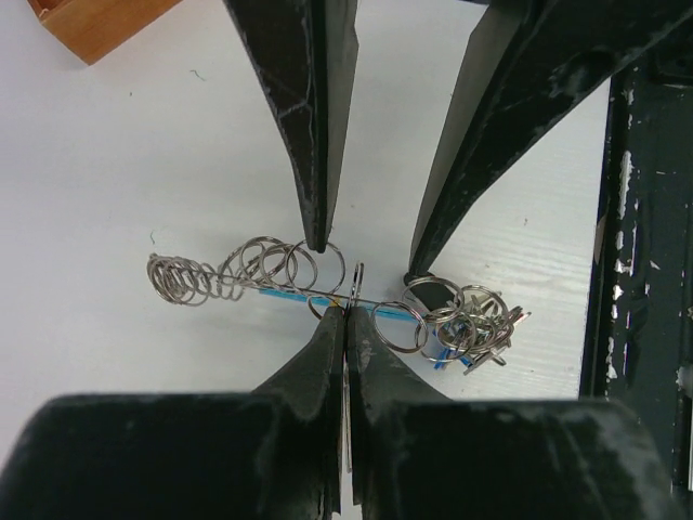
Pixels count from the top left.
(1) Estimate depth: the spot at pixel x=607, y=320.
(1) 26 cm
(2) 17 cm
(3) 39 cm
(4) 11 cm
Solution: (1) 26 cm
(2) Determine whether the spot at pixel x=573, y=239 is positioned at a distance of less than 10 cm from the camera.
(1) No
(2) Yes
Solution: (1) No
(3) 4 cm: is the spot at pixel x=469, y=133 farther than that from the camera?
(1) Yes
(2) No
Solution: (1) Yes
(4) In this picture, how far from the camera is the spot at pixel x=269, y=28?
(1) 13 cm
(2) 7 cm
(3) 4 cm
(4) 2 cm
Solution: (2) 7 cm
